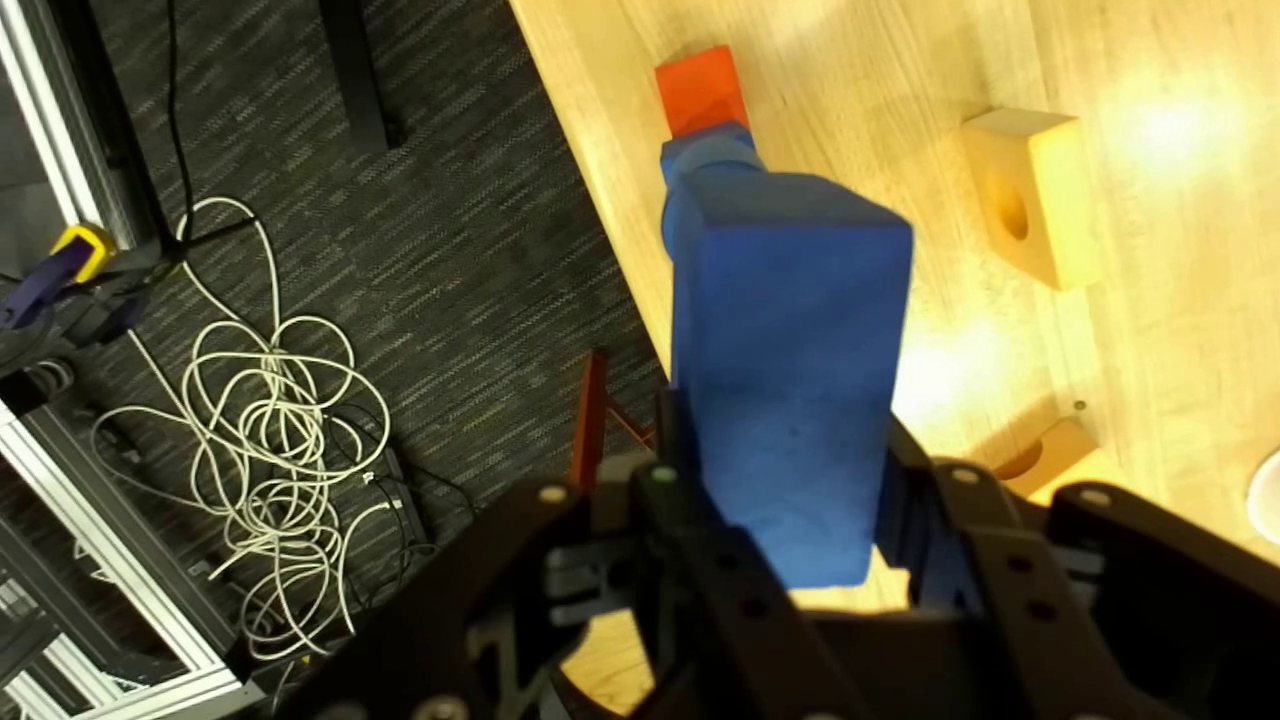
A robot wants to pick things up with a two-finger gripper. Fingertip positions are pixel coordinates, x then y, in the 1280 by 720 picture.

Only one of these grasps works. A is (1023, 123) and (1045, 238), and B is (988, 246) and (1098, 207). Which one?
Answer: B

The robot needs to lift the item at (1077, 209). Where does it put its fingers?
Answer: [[974, 263], [1101, 103]]

